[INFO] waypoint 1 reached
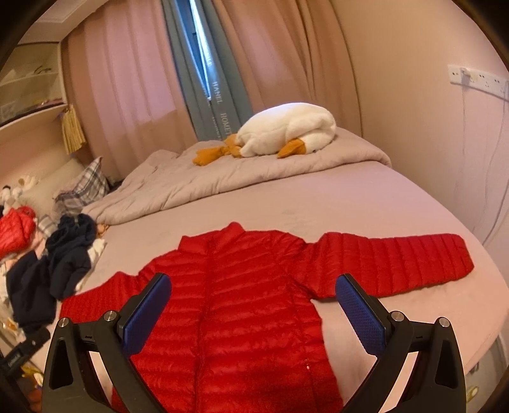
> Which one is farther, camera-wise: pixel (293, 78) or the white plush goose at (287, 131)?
pixel (293, 78)
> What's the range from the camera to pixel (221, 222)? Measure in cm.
63 centimeters
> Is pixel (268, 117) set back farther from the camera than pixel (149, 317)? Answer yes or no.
yes
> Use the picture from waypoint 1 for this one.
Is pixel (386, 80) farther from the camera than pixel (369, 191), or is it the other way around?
pixel (386, 80)
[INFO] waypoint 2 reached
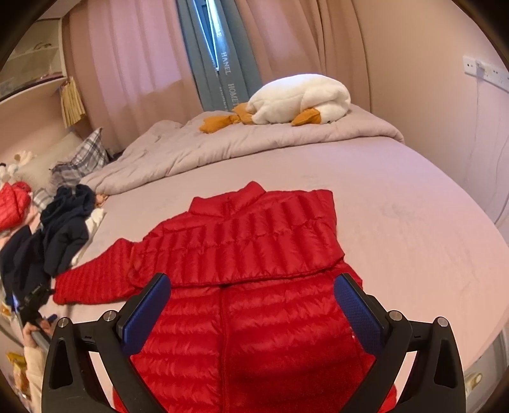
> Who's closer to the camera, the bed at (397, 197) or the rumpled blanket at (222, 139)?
the bed
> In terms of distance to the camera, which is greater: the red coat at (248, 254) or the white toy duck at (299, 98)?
the white toy duck
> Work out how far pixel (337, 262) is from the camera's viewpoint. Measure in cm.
27 centimeters
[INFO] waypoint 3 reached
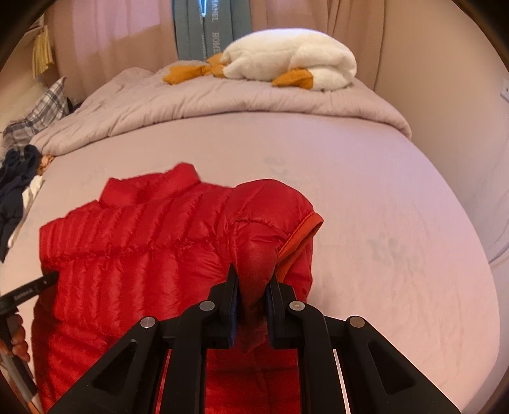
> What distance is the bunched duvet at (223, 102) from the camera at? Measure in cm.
48 centimeters
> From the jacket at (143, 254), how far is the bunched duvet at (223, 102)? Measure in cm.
47 centimeters
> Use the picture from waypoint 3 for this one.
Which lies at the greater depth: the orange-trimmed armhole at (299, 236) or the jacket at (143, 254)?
the jacket
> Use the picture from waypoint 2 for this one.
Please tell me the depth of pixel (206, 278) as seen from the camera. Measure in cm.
30 centimeters
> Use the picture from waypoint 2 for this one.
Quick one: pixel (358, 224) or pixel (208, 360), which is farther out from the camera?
pixel (358, 224)
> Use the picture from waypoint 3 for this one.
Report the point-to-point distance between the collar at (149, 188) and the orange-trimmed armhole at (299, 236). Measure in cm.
26 centimeters
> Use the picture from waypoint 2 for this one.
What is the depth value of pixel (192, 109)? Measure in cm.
125 centimeters
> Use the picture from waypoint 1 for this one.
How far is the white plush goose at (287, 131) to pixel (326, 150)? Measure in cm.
19 centimeters
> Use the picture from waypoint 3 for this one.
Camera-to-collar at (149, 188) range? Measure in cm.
28 centimeters
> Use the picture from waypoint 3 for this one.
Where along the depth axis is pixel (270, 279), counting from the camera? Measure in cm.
10 centimeters
